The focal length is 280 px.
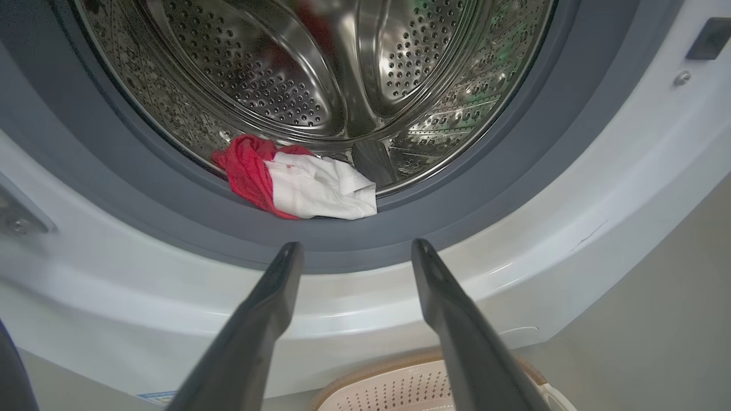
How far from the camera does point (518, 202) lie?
0.202 meters

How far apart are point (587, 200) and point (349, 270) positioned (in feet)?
0.609

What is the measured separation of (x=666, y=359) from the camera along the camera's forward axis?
1.567 ft

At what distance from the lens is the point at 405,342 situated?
0.308 meters

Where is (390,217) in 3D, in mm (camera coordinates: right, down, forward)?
(21, 1, 240)

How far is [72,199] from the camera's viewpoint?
145 mm

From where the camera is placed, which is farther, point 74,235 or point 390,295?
point 390,295

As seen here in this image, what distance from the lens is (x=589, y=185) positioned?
0.192m

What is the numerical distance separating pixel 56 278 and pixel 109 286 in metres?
0.031

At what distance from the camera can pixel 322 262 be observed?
0.219 meters

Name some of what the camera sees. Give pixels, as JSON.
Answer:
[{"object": "steel drum", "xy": [319, 75]}]

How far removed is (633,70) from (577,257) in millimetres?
136

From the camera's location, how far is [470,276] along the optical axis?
0.786 ft

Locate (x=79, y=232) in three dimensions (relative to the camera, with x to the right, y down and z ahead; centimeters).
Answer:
(-17.4, 1.0, 16.1)

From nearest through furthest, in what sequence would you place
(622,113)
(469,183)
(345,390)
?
(622,113)
(469,183)
(345,390)

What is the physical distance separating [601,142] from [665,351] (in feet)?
1.983

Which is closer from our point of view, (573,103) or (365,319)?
(573,103)

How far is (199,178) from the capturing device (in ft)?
0.723
